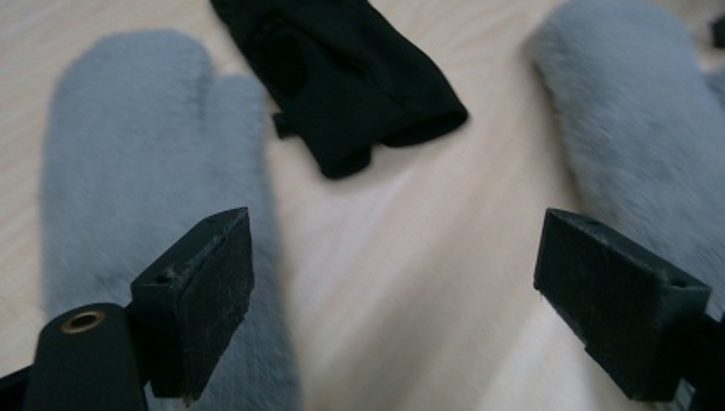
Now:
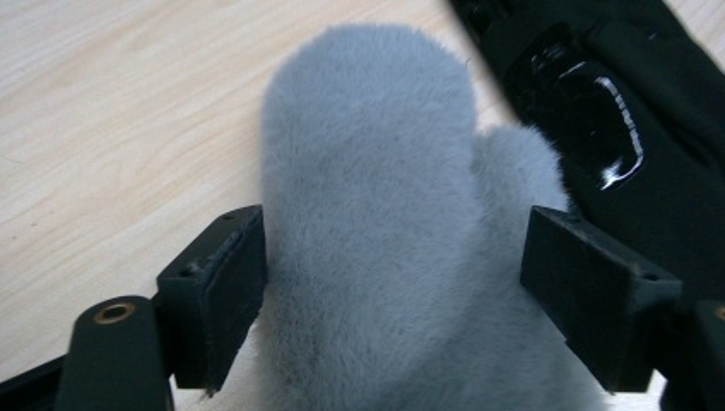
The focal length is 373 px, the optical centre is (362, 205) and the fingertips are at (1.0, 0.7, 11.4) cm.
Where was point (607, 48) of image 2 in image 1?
[299, 18]
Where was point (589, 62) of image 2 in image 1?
[286, 27]
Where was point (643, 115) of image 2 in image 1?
[315, 53]
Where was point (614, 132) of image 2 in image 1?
[299, 67]
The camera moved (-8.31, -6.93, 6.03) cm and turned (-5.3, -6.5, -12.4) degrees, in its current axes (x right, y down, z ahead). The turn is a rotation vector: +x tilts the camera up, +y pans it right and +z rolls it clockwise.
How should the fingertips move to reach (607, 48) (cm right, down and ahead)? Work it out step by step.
Same point in image 1: (299, 18)
Lens distortion: small
With the camera's turn undone = (299, 18) rotated by (5.3, 6.5, 12.4) degrees = (387, -31)
Disparity in x = 387 - 607 = -220 px
Pixels from centre = 387 - 362 = 25 px
Depth = (focal length * move right - pixels from centre * move ahead) / disparity = (373 * (-8.31) - 25 * 6.03) / (-220) = (-3099.63 - 150.75) / (-220) = -3250.38 / (-220) = 14.8 cm
Right of the camera ≈ 9.9 cm
Down from the camera ≈ -6.3 cm
From the fingertips = (right, down, depth) - fingertips = (9.9, -6.3, 14.8) - (1.0, 0.7, 11.4) = (8.9, -7.0, 3.4) cm
Would closing now pinch that exact spot? no
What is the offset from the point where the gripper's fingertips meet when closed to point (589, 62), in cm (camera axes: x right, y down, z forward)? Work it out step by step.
Same point in image 1: (286, 27)
Lens distortion: small
With the camera's turn undone = (286, 27) rotated by (5.3, 6.5, 12.4) degrees = (371, -23)
Disparity in x = 371 - 589 = -218 px
Pixels from centre = 371 - 362 = 9 px
Depth = (focal length * move right - pixels from centre * move ahead) / disparity = (373 * (-8.31) - 9 * 6.03) / (-218) = (-3099.63 - 54.27) / (-218) = -3153.9 / (-218) = 14.5 cm
Right of the camera ≈ 9.0 cm
Down from the camera ≈ -5.6 cm
From the fingertips = (right, down, depth) - fingertips = (9.0, -5.6, 14.5) - (1.0, 0.7, 11.4) = (8.0, -6.3, 3.1) cm
Would closing now pinch that exact spot? no
